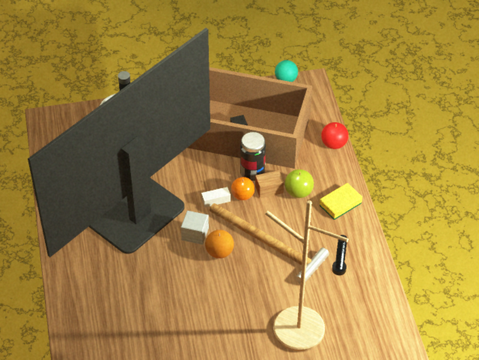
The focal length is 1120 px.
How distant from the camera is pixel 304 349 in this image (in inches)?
103.94

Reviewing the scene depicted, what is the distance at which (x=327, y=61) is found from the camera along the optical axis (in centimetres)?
450.2

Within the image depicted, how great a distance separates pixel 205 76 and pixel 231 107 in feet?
1.18

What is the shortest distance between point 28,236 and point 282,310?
1481 mm

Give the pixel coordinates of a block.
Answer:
(269, 184)

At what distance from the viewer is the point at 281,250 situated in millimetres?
2815

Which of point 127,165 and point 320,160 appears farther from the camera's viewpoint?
point 320,160

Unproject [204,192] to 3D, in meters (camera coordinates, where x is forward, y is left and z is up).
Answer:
(2.927, 0.091, -0.032)

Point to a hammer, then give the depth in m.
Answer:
(272, 241), 2.826 m

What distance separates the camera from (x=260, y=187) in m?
2.92

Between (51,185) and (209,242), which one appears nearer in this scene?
(51,185)

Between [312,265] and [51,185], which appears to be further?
[312,265]

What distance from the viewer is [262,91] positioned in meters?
3.10

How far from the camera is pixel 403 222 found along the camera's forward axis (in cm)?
396.8

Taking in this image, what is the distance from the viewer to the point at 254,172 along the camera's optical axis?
9.694ft

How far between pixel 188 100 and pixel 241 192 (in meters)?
0.28

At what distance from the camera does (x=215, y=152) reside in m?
3.05

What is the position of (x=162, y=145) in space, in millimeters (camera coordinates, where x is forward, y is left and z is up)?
(2826, 193, 87)

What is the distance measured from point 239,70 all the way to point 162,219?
1.68 meters
